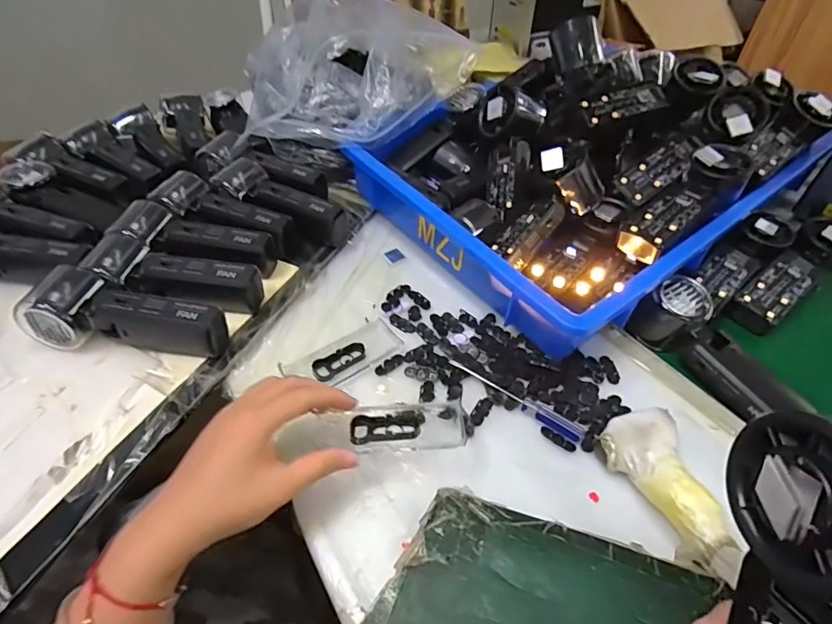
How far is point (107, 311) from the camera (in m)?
0.397
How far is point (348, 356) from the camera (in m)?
0.431
